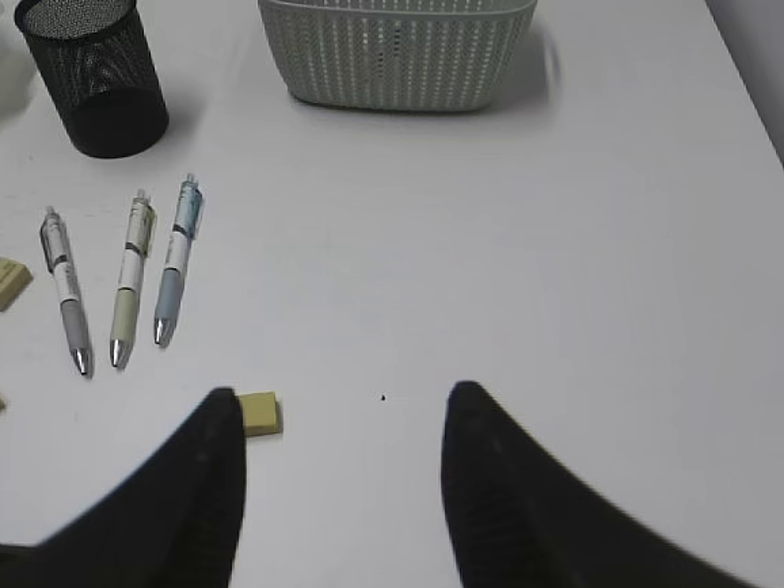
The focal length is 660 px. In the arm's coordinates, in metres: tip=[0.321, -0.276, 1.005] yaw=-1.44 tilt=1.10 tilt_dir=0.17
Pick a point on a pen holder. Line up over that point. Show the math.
Pen holder: pixel (94, 75)
Going straight down, the gripper lands: below the image
Error right in the image ≈ -0.175 m
Error up in the image ≈ 0.352 m
Image right, in the arm's axes = (cos(yaw), sin(yaw)) = (cos(-1.44), sin(-1.44)) = (0.130, -0.991)
Image up, in the arm's axes = (-sin(yaw), cos(yaw)) = (0.991, 0.130)
Move = error right × image right + error up × image up = -0.175 × (0.130, -0.991) + 0.352 × (0.991, 0.130) = (0.326, 0.219) m
Goal = tip + move = (0.321, -0.276) + (0.326, 0.219) = (0.647, -0.057) m
Distance to move = √(0.326² + 0.219²) = 0.393 m
Lined up already (within 0.02 m)? 0.393 ≥ 0.02, so no
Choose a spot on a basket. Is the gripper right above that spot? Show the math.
Basket: pixel (391, 56)
Going straight down, the gripper lands: below the image
Error right in the image ≈ 0.029 m
Error up in the image ≈ 0.379 m
Image right, in the arm's axes = (cos(yaw), sin(yaw)) = (cos(-1.44), sin(-1.44)) = (0.130, -0.991)
Image up, in the arm's axes = (-sin(yaw), cos(yaw)) = (0.991, 0.130)
Move = error right × image right + error up × image up = 0.029 × (0.130, -0.991) + 0.379 × (0.991, 0.130) = (0.379, 0.021) m
Goal = tip + move = (0.321, -0.276) + (0.379, 0.021) = (0.700, -0.255) m
Distance to move = √(0.379² + 0.021²) = 0.380 m
Lined up (within 0.02 m)? 0.380 ≥ 0.02, so no
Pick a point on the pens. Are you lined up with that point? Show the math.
Pens: pixel (130, 271)
Going straight down, the gripper lands: below the image
Error right in the image ≈ -0.149 m
Error up in the image ≈ 0.230 m
Image right, in the arm's axes = (cos(yaw), sin(yaw)) = (cos(-1.44), sin(-1.44)) = (0.130, -0.991)
Image up, in the arm's axes = (-sin(yaw), cos(yaw)) = (0.991, 0.130)
Move = error right × image right + error up × image up = -0.149 × (0.130, -0.991) + 0.230 × (0.991, 0.130) = (0.209, 0.178) m
Goal = tip + move = (0.321, -0.276) + (0.209, 0.178) = (0.530, -0.098) m
Distance to move = √(0.209² + 0.178²) = 0.275 m
Lined up (within 0.02 m)? 0.275 ≥ 0.02, so no
